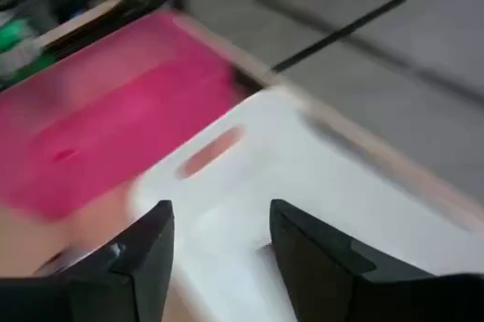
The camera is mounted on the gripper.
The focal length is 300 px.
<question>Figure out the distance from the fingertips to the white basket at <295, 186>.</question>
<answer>Approximately 160 mm</answer>
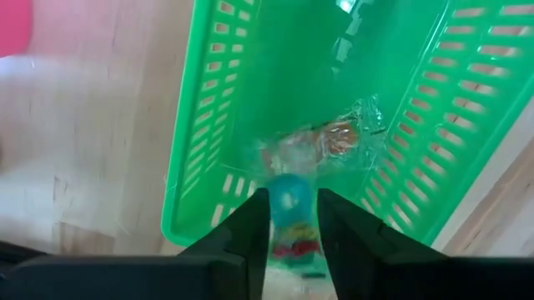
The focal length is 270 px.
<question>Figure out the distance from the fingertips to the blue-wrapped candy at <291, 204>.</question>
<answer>Approximately 5 mm</answer>
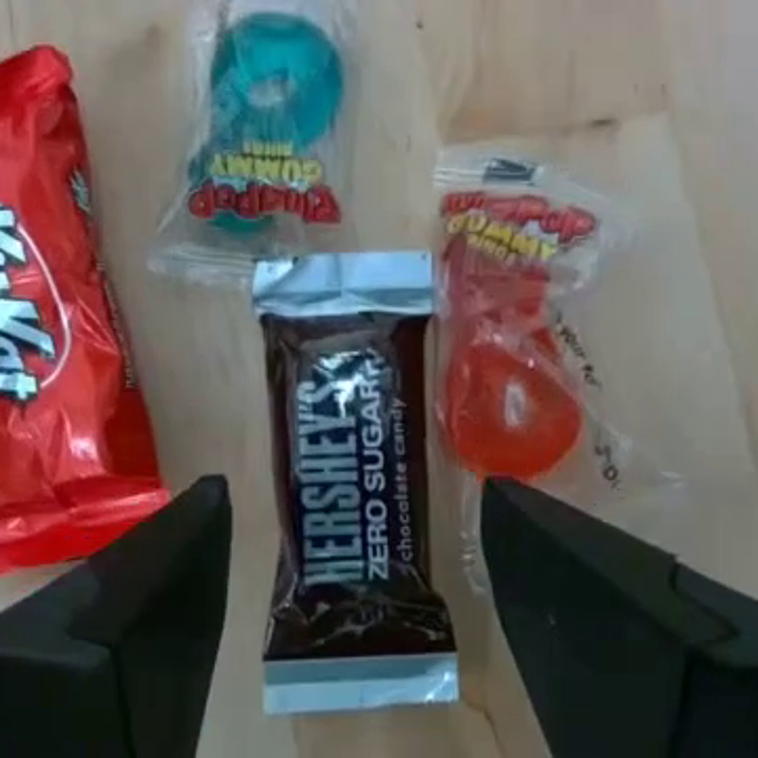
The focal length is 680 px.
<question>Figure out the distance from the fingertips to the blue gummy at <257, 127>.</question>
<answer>Approximately 71 mm</answer>
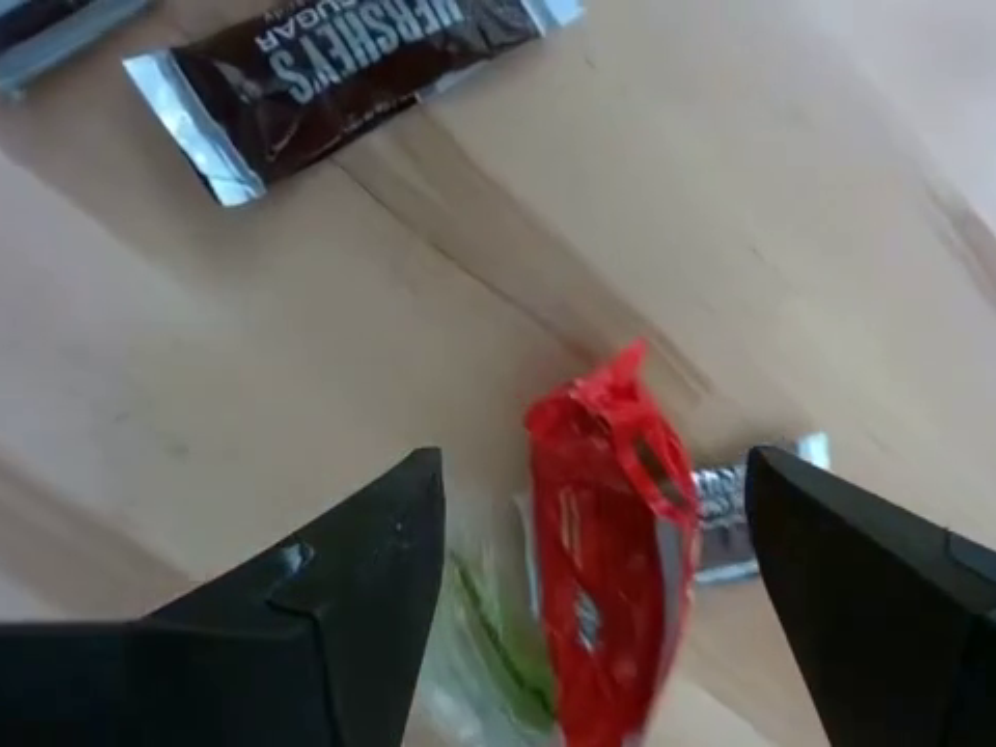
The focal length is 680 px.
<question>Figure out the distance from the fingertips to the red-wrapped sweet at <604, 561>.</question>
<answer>Approximately 28 mm</answer>
